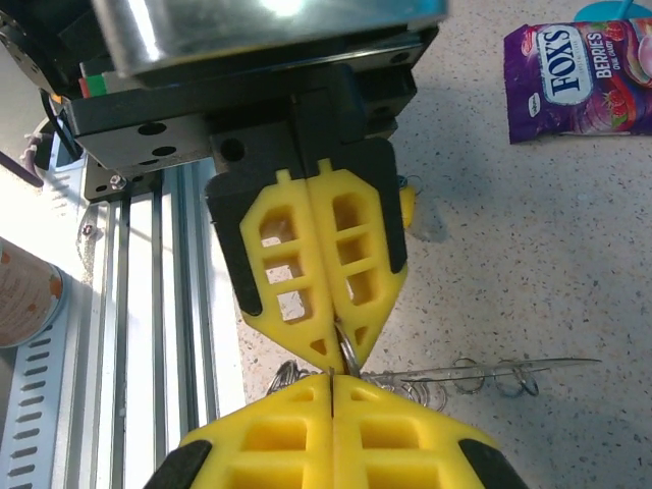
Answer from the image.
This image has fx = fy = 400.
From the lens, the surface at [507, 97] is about 36cm away.
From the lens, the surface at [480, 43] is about 40cm away.
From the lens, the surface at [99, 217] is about 36cm away.
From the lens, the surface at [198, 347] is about 29cm away.
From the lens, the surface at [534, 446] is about 24cm away.
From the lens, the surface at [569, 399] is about 24cm away.
